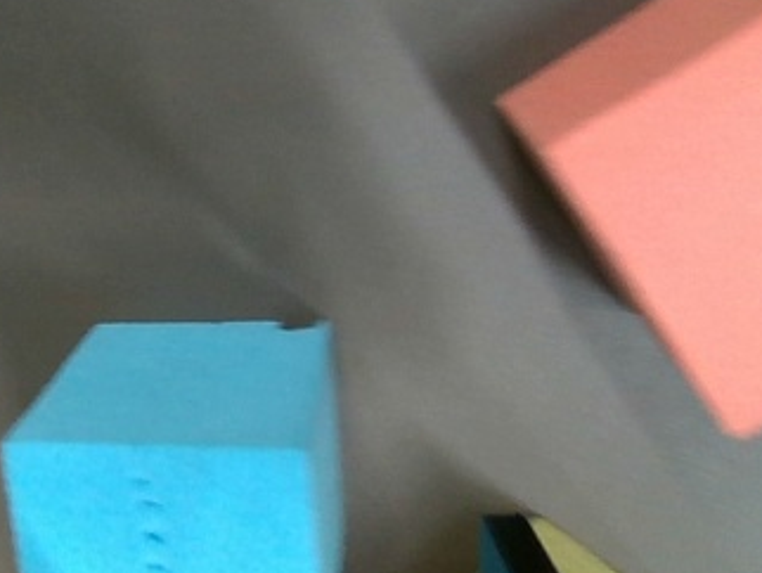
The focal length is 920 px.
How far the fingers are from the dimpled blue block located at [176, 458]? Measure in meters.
0.014 m.
